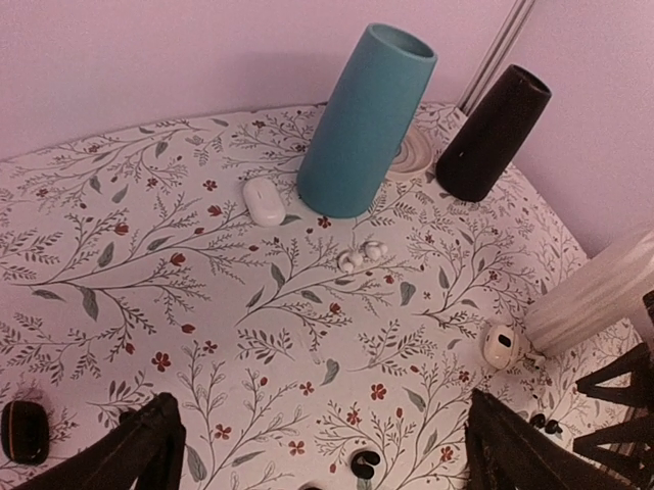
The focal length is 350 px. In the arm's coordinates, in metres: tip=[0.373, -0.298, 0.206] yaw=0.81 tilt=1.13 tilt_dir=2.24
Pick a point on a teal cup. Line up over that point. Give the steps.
Teal cup: pixel (373, 102)
Where the gripper would land: (255, 450)
Gap right in the picture ≈ 0.055 m
Gap up in the picture ≈ 0.260 m
Picture right, in the arm's axes = (cos(yaw), sin(yaw)) = (cos(0.81), sin(0.81)) = (0.689, 0.724)
Picture up, in the arm's axes = (-sin(yaw), cos(yaw)) = (-0.724, 0.689)
Move = gap right · picture right + gap up · picture up = 0.055 · (0.689, 0.724) + 0.260 · (-0.724, 0.689) = (-0.150, 0.219) m
Target = tip + move = (0.373, -0.298) + (-0.150, 0.219) = (0.223, -0.079) m
Distance to move = √((-0.150)² + 0.219²) = 0.265 m
Lined up to begin with (within 0.02 m)? 0.265 ≥ 0.02, so no
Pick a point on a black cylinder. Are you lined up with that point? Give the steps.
Black cylinder: pixel (494, 133)
Where the gripper would land: (255, 450)
Gap right in the picture ≈ 0.257 m
Gap up in the picture ≈ 0.355 m
Picture right, in the arm's axes = (cos(yaw), sin(yaw)) = (cos(0.81), sin(0.81)) = (0.689, 0.724)
Picture up, in the arm's axes = (-sin(yaw), cos(yaw)) = (-0.724, 0.689)
Move = gap right · picture right + gap up · picture up = 0.257 · (0.689, 0.724) + 0.355 · (-0.724, 0.689) = (-0.080, 0.431) m
Target = tip + move = (0.373, -0.298) + (-0.080, 0.431) = (0.293, 0.133) m
Distance to move = √((-0.080)² + 0.431²) = 0.438 m
Lined up (within 0.02 m)? 0.438 ≥ 0.02, so no
